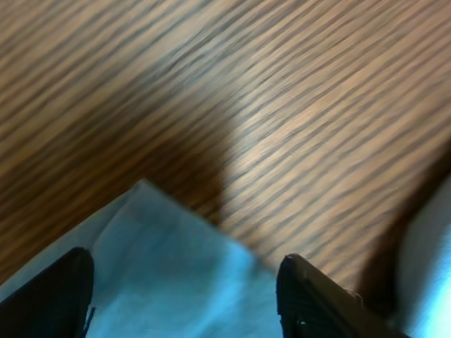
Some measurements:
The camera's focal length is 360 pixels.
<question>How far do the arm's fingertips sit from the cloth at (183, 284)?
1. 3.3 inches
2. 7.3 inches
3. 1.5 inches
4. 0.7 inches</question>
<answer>4. 0.7 inches</answer>
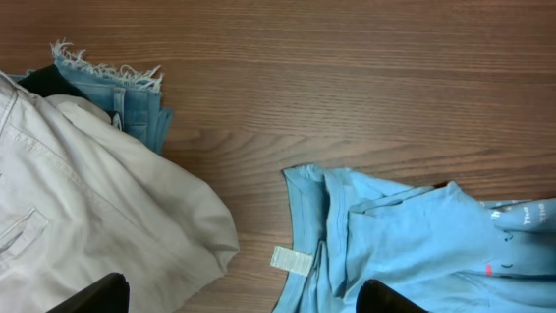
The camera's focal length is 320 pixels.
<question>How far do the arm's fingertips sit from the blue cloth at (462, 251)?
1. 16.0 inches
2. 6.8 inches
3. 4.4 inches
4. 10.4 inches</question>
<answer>1. 16.0 inches</answer>
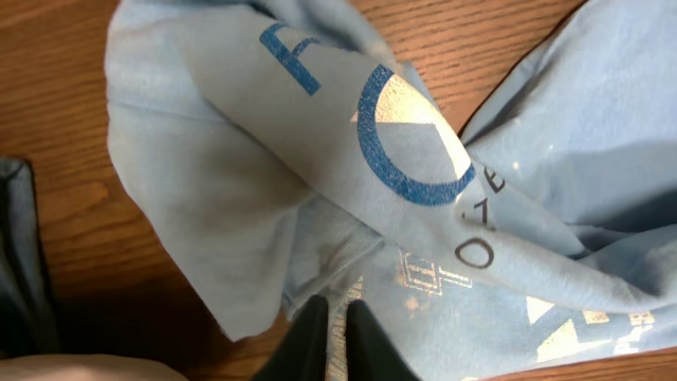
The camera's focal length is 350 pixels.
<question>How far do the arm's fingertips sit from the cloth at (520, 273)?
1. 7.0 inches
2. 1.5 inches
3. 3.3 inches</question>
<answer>3. 3.3 inches</answer>
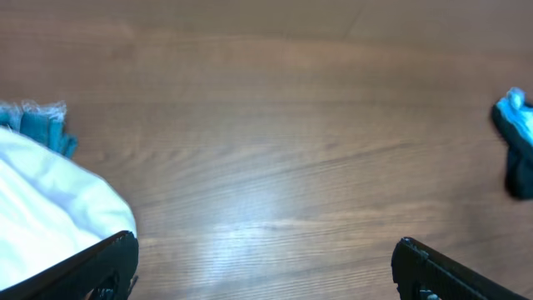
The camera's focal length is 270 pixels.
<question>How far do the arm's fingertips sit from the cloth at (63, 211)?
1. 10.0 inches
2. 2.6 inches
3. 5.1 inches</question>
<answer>1. 10.0 inches</answer>
